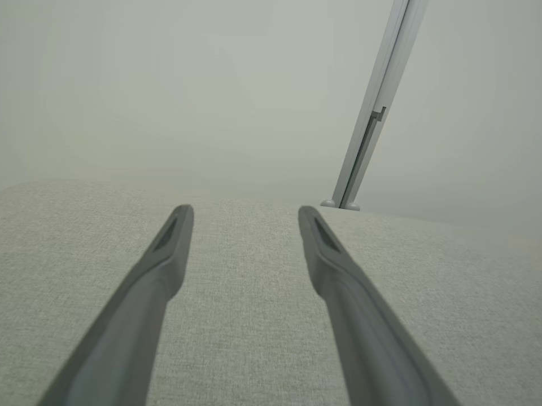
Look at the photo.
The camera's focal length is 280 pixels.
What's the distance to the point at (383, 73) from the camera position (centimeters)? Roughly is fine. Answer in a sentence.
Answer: Relative to the camera, the point at (383, 73) sits at a depth of 64 centimeters.
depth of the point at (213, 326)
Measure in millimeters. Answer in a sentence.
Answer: The point at (213, 326) lies at roughly 224 millimeters from the camera.
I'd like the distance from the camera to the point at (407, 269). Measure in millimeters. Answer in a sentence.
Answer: Measured from the camera, the point at (407, 269) is 337 millimeters away.
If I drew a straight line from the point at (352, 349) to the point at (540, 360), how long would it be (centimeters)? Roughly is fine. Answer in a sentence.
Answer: The estimated distance from the point at (540, 360) to the point at (352, 349) is 31 centimeters.
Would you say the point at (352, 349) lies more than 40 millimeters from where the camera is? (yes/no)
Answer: Yes
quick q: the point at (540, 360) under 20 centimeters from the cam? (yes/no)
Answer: No
